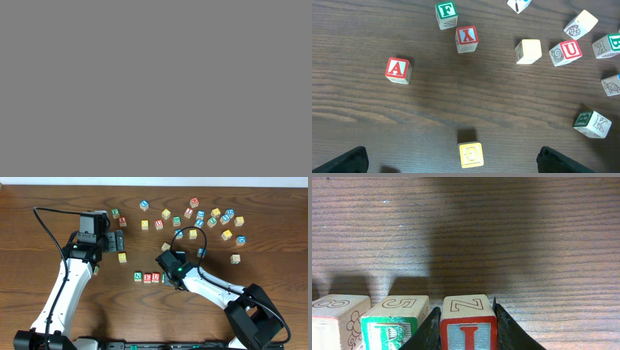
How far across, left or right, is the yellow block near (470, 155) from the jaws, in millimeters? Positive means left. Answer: -27
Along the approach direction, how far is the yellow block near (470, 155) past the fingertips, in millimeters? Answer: 101
